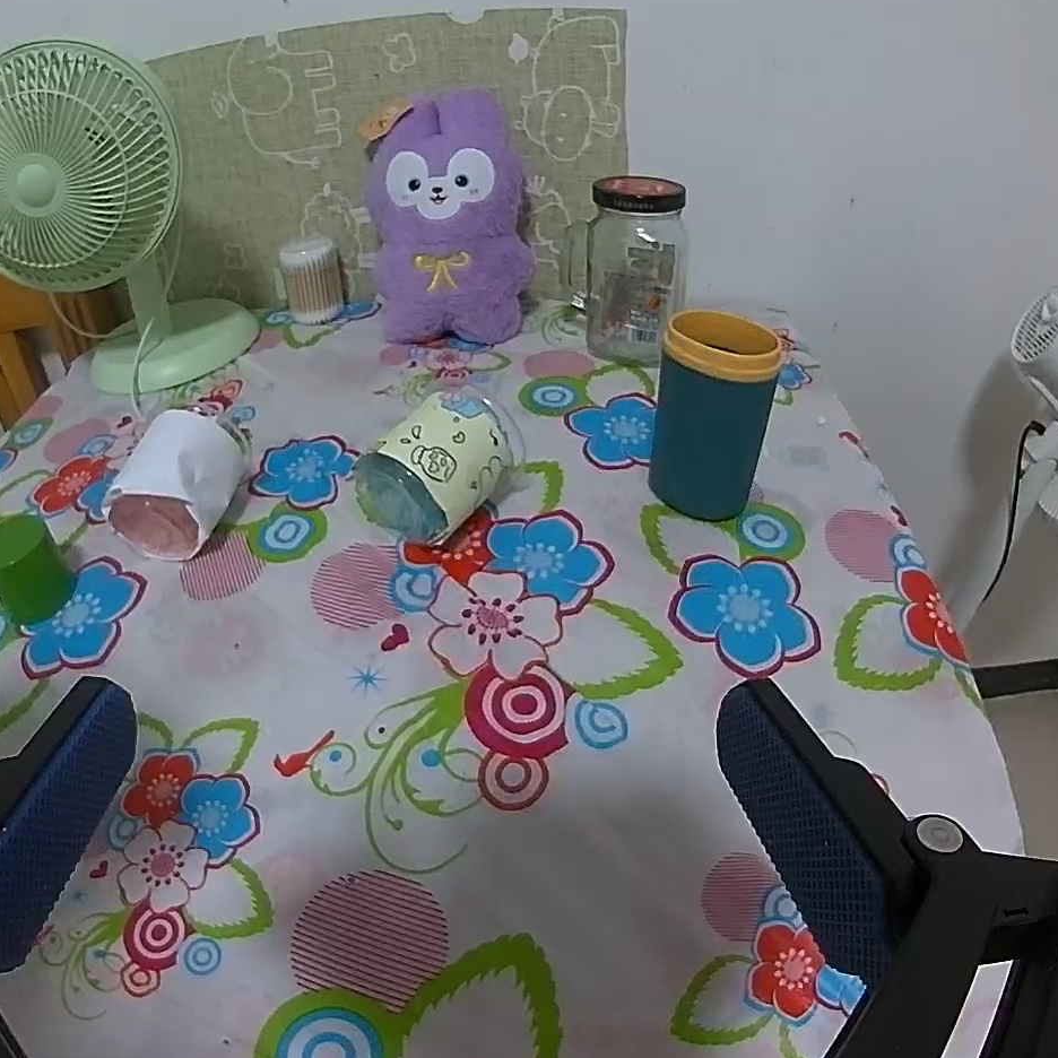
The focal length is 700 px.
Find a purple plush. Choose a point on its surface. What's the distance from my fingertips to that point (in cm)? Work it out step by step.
Where the fingertips would meet: at (432, 676), depth ≈ 12.9 cm
Purple plush: at (447, 181), depth ≈ 54.4 cm
Ahead = object depth - fingertip depth = 54.4 - 12.9 = 41.5 cm
Right of the fingertips ≈ 1.6 cm
Down from the fingertips ≈ -29.1 cm
Straight-line distance = √(ahead² + right² + down²) = √(41.5² + 1.6² + (-29.1)²) = 50.7 cm
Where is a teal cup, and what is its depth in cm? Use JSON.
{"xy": [717, 380], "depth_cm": 33.3}
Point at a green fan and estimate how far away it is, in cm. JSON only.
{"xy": [58, 145], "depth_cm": 42.4}
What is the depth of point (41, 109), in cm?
41.0
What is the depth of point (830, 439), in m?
0.441
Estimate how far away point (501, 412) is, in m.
0.504
